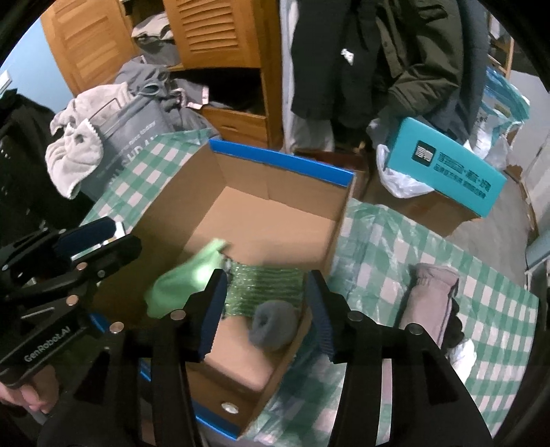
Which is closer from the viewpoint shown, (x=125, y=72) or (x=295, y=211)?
(x=295, y=211)

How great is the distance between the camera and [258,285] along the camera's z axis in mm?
273

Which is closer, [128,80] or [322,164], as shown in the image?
[322,164]

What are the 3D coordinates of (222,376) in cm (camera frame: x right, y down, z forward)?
(-5.9, 20.6, 22.5)

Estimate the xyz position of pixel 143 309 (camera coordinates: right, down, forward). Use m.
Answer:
(-0.196, 0.140, 0.277)

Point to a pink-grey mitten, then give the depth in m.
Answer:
[430,299], 0.206 m

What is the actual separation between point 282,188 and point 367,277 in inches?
7.22

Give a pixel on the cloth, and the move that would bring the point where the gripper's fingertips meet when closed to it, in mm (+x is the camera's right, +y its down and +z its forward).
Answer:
(413, 247), offset (236, 4, 153)

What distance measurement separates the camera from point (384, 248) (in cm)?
28.4

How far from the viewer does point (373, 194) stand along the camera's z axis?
61.6 centimetres

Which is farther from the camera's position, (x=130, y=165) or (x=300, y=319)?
(x=130, y=165)

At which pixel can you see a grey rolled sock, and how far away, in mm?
[273, 325], 222 mm

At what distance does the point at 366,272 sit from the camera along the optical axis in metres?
0.267

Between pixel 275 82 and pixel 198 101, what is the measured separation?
0.394 metres

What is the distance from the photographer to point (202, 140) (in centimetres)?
56.3

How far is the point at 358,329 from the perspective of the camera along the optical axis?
0.217ft

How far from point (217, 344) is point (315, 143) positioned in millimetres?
736

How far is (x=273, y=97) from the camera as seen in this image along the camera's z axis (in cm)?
67.6

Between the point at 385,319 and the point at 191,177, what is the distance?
353 mm

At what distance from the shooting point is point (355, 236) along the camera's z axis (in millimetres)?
304
